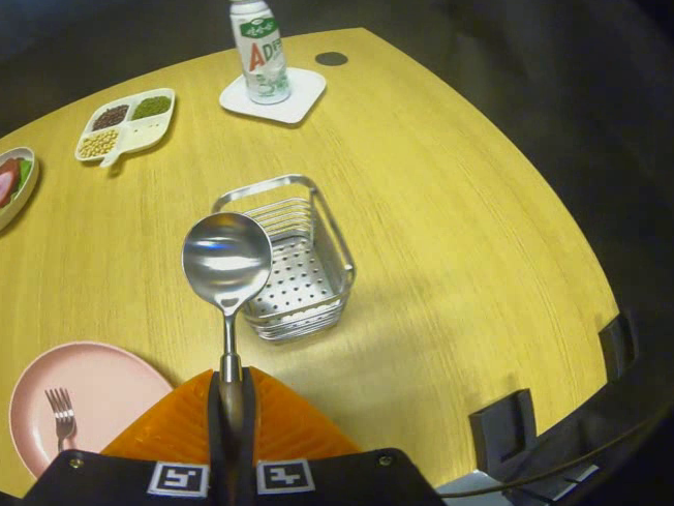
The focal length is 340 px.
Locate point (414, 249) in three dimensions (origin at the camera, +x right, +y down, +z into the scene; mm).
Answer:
(73, -3, 312)

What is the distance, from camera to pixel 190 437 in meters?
0.082

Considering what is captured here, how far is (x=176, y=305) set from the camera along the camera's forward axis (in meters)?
0.270

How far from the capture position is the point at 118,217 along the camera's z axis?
320 millimetres

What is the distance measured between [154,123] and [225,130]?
112mm

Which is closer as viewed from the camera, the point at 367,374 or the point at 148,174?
the point at 367,374

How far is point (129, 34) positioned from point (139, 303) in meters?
0.599

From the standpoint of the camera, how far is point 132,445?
70mm

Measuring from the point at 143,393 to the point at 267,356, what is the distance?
10.8 cm

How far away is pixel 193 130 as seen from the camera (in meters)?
0.402

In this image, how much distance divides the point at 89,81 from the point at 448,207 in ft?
2.317

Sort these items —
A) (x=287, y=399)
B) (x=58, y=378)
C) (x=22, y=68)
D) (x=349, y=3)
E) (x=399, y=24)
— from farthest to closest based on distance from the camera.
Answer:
(x=399, y=24) > (x=349, y=3) > (x=22, y=68) > (x=58, y=378) > (x=287, y=399)

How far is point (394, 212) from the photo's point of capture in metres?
0.334

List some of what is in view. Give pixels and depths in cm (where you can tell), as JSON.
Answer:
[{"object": "metal spoon", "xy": [226, 259]}, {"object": "pink plate", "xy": [101, 393], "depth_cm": 21.3}, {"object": "bottle", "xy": [258, 46], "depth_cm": 33.6}, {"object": "metal fork", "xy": [62, 416], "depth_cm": 19.3}, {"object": "wire cutlery holder", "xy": [323, 254]}, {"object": "divided snack dish", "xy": [125, 126], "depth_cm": 39.3}]

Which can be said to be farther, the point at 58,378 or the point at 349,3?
the point at 349,3

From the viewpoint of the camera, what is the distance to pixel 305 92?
439 mm

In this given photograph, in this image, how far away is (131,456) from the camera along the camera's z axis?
0.212ft

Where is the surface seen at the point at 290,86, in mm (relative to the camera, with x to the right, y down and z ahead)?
(-52, -283, 448)
